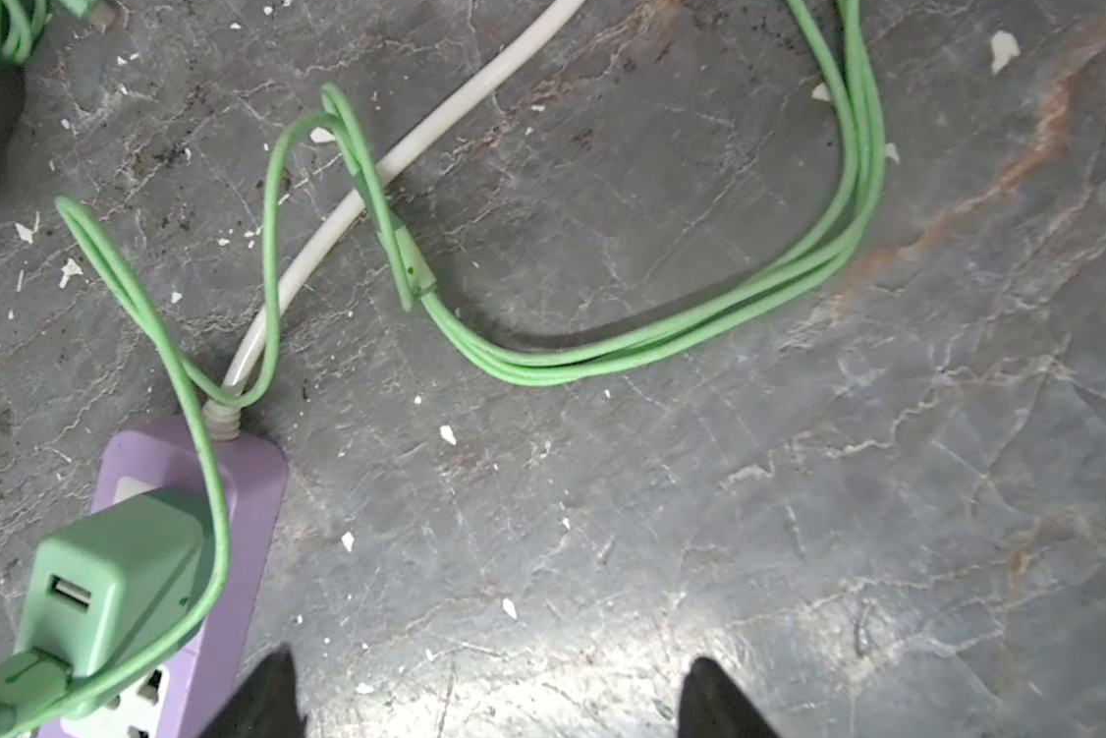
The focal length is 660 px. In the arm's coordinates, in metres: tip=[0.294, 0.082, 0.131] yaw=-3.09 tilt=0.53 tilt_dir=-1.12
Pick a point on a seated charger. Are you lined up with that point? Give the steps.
Seated charger: at (110, 586)
Where the gripper would land: (569, 478)
Gap right in the image ~ -0.104 m
Gap up in the image ~ -0.012 m
Image right, in the arm's axes = (cos(yaw), sin(yaw)) = (cos(-3.09), sin(-3.09)) = (-0.999, -0.052)
Image up, in the arm's axes = (-sin(yaw), cos(yaw)) = (0.052, -0.999)
Move = gap right * image right + gap up * image up = -0.104 * (-0.999, -0.052) + (-0.012) * (0.052, -0.999) = (0.103, 0.017) m
Goal = tip + move = (0.294, 0.082) + (0.103, 0.017) = (0.397, 0.099) m
Length of the move = sqrt(0.103**2 + 0.017**2) = 0.104 m
Lined up (within 0.02 m)? 0.104 >= 0.02, so no
